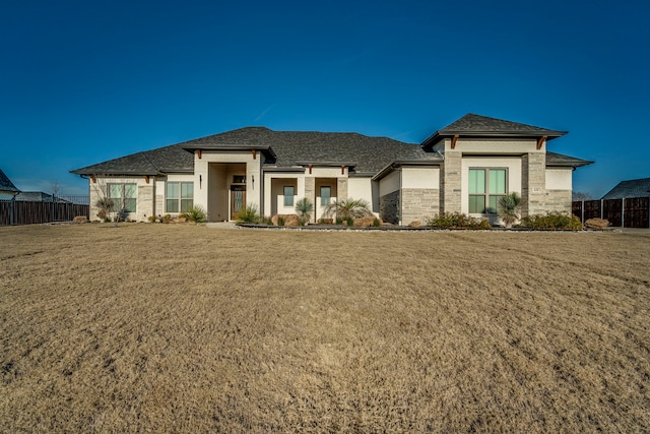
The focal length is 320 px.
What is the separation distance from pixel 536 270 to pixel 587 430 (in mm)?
4355

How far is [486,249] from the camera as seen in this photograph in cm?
845

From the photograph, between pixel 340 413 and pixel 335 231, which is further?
pixel 335 231

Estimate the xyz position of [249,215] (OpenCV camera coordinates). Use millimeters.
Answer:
(-3728, -50, 15859)

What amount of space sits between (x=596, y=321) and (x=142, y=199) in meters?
21.3

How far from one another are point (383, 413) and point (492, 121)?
16585mm

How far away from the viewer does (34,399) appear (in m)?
2.66

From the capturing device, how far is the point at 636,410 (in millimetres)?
2668

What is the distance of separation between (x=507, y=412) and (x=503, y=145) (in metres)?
15.0

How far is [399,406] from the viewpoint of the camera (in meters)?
2.73

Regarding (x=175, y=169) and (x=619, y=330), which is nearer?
(x=619, y=330)

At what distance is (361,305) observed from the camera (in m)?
4.54

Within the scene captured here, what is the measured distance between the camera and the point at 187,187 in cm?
1981

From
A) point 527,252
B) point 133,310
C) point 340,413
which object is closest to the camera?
point 340,413

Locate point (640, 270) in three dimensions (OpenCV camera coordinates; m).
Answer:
(6.10, 1.04, 6.22)

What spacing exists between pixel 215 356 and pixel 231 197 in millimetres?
19019

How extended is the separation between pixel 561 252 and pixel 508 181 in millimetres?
8426

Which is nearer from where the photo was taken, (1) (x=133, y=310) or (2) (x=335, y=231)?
(1) (x=133, y=310)

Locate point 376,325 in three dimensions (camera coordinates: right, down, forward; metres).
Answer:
(0.63, 1.35, 3.98)

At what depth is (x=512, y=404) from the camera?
2.75 metres

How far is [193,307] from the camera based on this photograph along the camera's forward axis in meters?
4.44

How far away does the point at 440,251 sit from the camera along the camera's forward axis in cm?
815

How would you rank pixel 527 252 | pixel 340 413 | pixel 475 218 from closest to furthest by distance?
pixel 340 413, pixel 527 252, pixel 475 218
